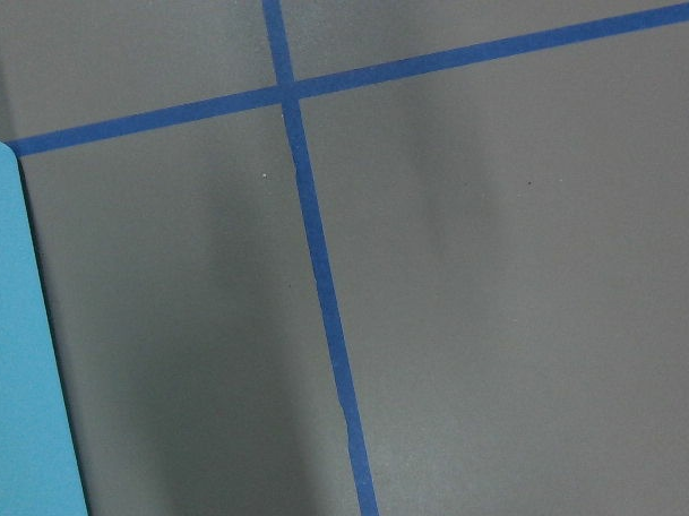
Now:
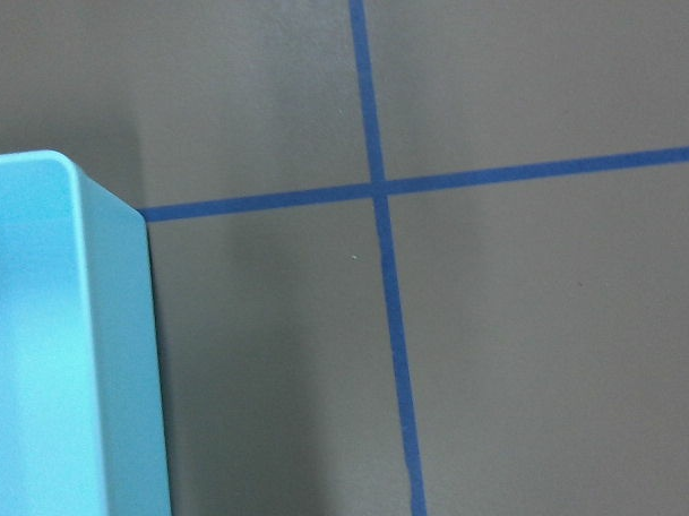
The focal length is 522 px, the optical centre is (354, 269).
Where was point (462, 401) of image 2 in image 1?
[402, 332]
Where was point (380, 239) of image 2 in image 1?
[294, 152]
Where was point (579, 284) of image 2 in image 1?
[531, 187]
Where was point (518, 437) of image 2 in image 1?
[469, 367]
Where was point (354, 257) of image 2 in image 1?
[266, 176]
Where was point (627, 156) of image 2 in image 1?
[581, 28]
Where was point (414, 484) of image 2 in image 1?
[355, 429]
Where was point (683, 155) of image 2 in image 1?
[648, 22]
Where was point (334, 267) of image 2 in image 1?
[243, 190]
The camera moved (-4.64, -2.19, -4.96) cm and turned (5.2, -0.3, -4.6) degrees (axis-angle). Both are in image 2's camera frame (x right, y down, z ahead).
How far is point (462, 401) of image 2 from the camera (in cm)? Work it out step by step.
Same point in image 1: (402, 332)
Lens distortion: small
Corrected for the turn = (402, 332) rotated by (-5.2, 0.3, 4.6) degrees = (398, 385)
Disparity in x = 398 - 462 = -64 px
Pixels from centre = 398 - 354 = 44 px
Depth = (focal length * move right - pixels from centre * move ahead) / disparity = (522 * (-4.64) - 44 * (-4.96)) / (-64) = (-2422.08 - (-218.24)) / (-64) = -2203.84 / (-64) = 34.4 cm
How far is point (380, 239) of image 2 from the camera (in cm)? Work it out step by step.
Same point in image 1: (294, 152)
Lens distortion: small
Corrected for the turn = (294, 152) rotated by (-5.2, 0.3, 4.6) degrees = (305, 197)
Disparity in x = 305 - 380 = -75 px
Pixels from centre = 305 - 354 = -49 px
Depth = (focal length * move right - pixels from centre * move ahead) / disparity = (522 * (-4.64) - (-49) * (-4.96)) / (-75) = (-2422.08 - 243.04) / (-75) = -2665.12 / (-75) = 35.5 cm
